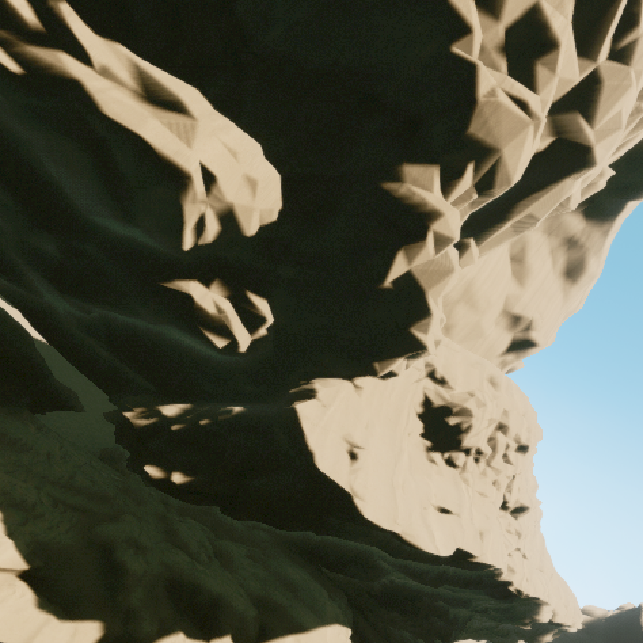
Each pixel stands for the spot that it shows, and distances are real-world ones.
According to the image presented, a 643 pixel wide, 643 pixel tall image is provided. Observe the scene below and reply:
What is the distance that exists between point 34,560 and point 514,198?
19.3m

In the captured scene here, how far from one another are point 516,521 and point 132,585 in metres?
15.0

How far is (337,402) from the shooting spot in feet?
47.2

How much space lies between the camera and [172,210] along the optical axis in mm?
11416

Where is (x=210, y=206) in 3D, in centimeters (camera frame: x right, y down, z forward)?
(-269, -281, 1148)

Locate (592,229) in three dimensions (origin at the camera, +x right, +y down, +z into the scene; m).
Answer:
(17.84, -5.95, 27.37)

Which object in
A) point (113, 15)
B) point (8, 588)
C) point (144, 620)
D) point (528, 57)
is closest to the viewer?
point (8, 588)

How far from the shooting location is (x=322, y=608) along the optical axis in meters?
15.8

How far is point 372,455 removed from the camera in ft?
42.3

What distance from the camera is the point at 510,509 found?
57.1 ft

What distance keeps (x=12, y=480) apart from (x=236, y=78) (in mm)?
12864

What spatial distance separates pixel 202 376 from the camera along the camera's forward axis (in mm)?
16899

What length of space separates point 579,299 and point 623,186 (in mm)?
9120

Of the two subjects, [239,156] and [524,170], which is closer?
[239,156]

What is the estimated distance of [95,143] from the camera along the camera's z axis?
33.9ft

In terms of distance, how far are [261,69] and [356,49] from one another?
2.83 metres

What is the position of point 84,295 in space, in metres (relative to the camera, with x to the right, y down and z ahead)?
(-7.18, -0.73, 14.30)

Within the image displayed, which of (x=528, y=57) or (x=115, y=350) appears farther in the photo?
(x=115, y=350)

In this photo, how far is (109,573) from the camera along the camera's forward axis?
11816 millimetres

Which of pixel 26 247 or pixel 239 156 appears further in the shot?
pixel 26 247

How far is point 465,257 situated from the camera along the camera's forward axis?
1976 cm

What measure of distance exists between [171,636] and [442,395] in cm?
1280

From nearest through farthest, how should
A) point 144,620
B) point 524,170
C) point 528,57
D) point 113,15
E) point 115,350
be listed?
point 144,620 < point 113,15 < point 528,57 < point 524,170 < point 115,350
